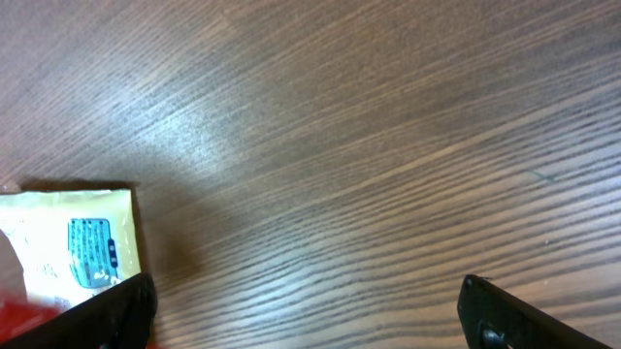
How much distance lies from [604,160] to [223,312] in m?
0.286

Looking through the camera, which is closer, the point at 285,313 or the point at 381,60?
the point at 381,60

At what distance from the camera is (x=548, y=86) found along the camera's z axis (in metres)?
0.164

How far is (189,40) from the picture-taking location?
200 mm

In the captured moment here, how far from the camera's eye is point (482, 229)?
196 millimetres

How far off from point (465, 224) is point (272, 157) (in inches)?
5.19

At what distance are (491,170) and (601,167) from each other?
0.054 meters

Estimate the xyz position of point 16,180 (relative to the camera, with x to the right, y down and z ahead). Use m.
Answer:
(-0.260, 0.006, 0.279)

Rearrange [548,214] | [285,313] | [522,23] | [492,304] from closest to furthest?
[492,304]
[522,23]
[548,214]
[285,313]

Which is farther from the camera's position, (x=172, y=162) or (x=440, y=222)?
(x=172, y=162)

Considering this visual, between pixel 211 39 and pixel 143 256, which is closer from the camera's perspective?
pixel 211 39

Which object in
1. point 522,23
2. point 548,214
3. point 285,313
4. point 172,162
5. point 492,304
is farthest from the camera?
point 285,313

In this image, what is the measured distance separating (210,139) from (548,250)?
23.0 cm

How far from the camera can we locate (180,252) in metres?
0.261

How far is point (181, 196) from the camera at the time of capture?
0.794 ft

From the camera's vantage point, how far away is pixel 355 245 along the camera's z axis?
221 millimetres

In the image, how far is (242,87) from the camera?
203 millimetres

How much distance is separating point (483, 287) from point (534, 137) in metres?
0.130

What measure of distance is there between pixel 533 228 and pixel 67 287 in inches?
14.02

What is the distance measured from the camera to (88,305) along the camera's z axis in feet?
0.229

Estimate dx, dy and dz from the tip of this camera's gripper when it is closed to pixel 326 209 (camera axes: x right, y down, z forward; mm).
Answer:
(13, -10, 122)

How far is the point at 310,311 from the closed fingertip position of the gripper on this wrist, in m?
0.172

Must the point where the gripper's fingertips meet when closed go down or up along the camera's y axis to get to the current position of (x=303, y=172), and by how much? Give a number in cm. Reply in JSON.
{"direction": "up", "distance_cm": 3.6}

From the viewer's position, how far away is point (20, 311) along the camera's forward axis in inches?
12.75

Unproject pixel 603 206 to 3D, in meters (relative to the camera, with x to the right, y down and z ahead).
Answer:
(0.167, 0.019, 0.176)

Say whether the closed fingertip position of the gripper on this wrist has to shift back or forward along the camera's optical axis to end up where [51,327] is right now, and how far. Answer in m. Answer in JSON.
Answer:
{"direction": "back", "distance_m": 0.033}

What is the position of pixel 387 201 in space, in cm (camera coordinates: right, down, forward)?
(5.2, 1.8, 20.5)
